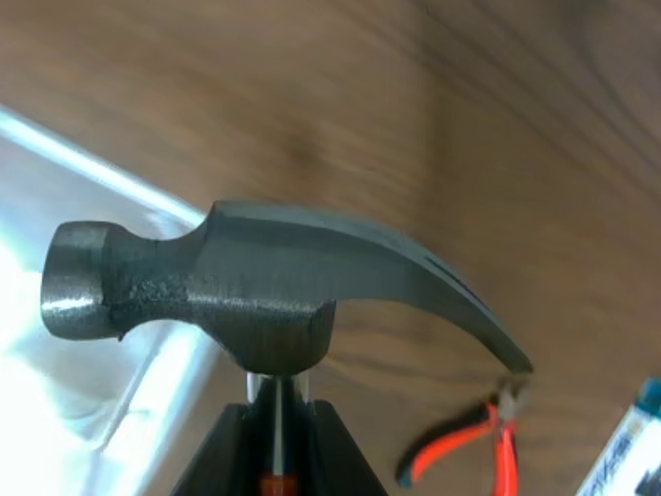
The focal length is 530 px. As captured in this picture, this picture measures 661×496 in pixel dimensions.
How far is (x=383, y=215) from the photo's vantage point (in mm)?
336

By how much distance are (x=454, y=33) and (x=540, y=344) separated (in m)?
0.21

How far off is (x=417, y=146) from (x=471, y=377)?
160mm

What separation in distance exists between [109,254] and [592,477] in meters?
0.43

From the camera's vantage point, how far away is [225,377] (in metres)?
0.33

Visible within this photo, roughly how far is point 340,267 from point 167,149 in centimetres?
25.1

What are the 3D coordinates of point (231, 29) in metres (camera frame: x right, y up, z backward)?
(-0.057, 0.125, -0.296)

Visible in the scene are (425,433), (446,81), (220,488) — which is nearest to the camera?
(220,488)

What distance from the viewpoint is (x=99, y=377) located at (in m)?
0.31

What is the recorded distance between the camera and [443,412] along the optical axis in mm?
366

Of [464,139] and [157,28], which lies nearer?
[157,28]

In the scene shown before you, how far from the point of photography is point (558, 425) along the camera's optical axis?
390mm

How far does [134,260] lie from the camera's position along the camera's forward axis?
6.8 centimetres

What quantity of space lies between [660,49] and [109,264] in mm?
402

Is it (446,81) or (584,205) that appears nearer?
(446,81)

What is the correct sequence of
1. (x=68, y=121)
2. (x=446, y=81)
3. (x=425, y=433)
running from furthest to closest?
(x=425, y=433) → (x=446, y=81) → (x=68, y=121)

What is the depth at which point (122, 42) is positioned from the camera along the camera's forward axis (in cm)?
28.2

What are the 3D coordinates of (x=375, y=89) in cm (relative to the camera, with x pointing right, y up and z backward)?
(2.6, 9.5, -32.1)

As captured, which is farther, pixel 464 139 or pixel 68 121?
pixel 464 139

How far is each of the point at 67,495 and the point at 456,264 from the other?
0.29 m

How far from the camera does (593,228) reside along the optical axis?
14.64 inches

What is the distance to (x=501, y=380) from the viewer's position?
37.3cm

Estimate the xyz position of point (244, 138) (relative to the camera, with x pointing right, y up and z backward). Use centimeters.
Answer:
(-5.1, 6.5, -30.7)
